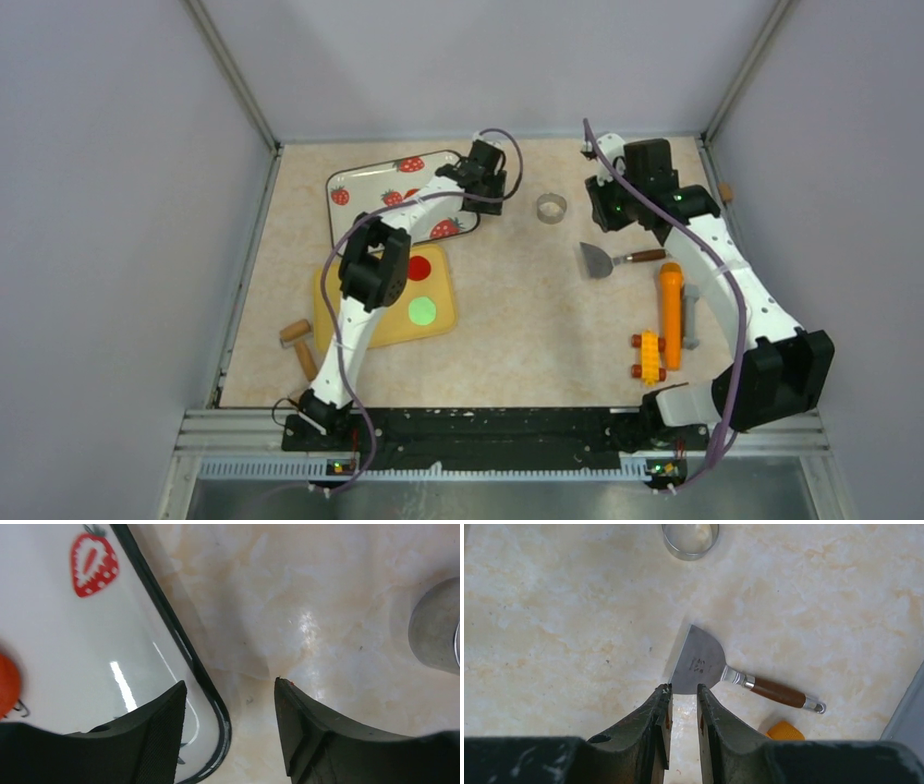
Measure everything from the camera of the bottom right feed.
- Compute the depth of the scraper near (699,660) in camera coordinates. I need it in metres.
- 0.331 m
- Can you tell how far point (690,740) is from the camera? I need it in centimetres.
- 36.1 cm
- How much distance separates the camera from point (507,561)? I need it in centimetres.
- 31.1 cm
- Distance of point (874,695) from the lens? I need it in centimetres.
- 38.7 cm
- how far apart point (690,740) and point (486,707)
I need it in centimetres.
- 27.5 cm
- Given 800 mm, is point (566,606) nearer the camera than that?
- yep
